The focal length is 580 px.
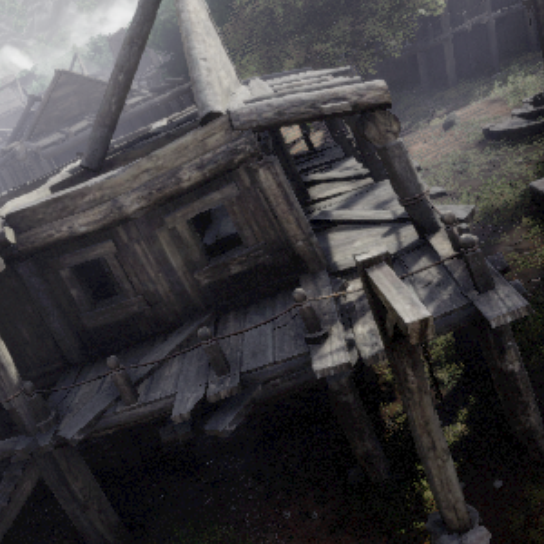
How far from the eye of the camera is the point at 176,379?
28.9 ft

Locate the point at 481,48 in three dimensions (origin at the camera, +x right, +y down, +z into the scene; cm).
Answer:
(1125, -1218, 3540)

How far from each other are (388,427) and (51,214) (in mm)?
7065

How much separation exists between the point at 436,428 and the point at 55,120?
36387 millimetres

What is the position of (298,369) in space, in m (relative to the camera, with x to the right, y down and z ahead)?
(0.33, 1.42, 8.35)

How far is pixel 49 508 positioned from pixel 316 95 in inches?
377

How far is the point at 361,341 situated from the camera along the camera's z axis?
8.27 meters

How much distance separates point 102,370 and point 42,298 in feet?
5.88

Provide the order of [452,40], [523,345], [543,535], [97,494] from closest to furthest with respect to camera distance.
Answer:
1. [543,535]
2. [97,494]
3. [523,345]
4. [452,40]

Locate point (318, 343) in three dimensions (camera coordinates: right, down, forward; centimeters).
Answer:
(60, 105, 830)

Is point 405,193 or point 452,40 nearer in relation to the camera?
point 405,193

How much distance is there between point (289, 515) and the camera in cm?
936

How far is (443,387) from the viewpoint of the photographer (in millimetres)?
11051

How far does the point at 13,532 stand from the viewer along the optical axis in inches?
432

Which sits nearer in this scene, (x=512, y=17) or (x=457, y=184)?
(x=457, y=184)

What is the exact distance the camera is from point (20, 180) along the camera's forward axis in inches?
1644

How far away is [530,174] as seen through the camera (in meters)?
18.9

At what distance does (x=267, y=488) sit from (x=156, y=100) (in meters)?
32.7

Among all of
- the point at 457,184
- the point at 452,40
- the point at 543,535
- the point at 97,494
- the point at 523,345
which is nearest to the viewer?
the point at 543,535

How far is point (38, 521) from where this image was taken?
11.1 meters

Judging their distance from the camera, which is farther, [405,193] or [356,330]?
[405,193]

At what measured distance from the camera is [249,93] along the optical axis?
13.3 m

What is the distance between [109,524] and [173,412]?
3.05 meters
